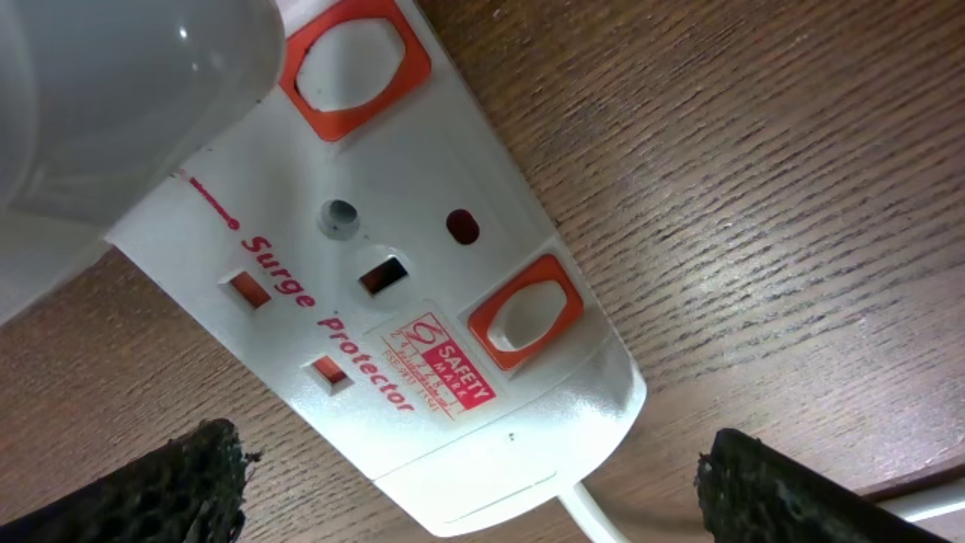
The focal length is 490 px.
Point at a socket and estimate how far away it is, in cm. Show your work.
Pixel: (409, 287)
Endpoints: (287, 401), (511, 158)
Apparent span = sqrt((511 - 287)**2 + (401 - 158)**2) = 330 px
Physical span ~ 6.6 cm
Distance from the camera = focal length * physical span / apparent span = 490 * 6.6 / 330 = 9.8 cm
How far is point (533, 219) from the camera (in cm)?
9.1
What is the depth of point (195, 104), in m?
0.06
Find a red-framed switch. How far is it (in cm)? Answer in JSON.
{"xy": [520, 311], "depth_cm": 9.5}
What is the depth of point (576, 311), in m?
0.10
